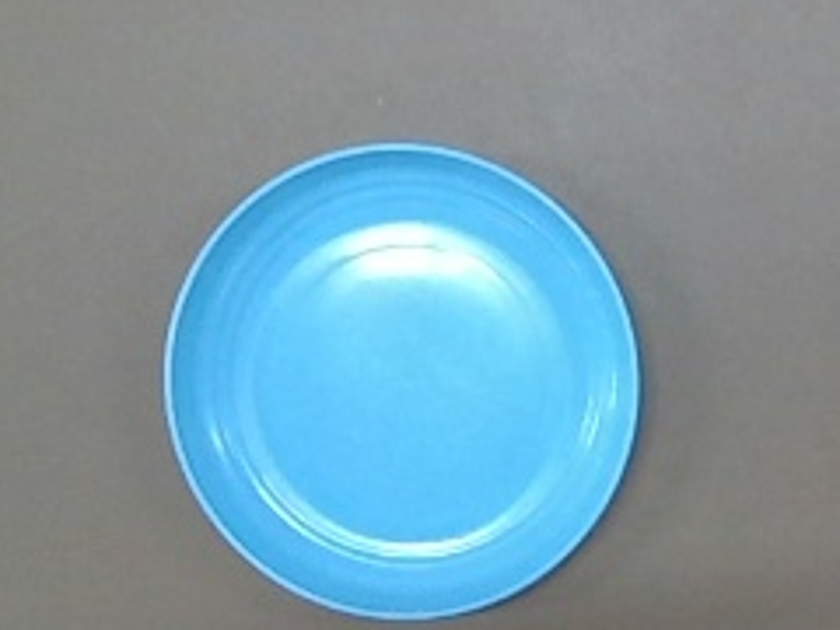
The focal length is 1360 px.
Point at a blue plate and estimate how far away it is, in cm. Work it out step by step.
Position in the image: (400, 362)
Opposite edges: (166, 381), (638, 381)
Size in the image = 638 - 166 = 472 px
Physical size ≈ 19.7 cm
Depth = focal length · physical size / size in the image = 1360 · 19.7 / 472 = 56.8 cm
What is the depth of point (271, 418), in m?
0.582
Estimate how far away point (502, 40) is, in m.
0.568
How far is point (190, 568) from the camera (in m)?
0.597
